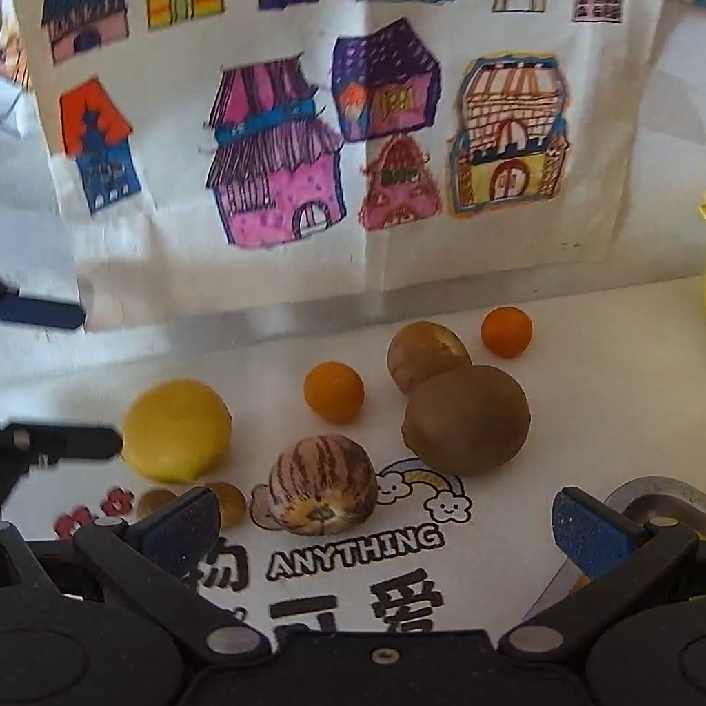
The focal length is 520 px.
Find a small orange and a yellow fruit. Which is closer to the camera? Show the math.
Small orange: at (508, 329), depth ≈ 32.4 cm
Yellow fruit: at (178, 426), depth ≈ 24.4 cm
Depths: 24.4 < 32.4
Closer: yellow fruit
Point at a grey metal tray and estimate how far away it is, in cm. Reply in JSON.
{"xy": [642, 500], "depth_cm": 24.0}
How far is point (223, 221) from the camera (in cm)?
28.8
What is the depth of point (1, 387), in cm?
32.5
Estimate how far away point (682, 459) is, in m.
0.27
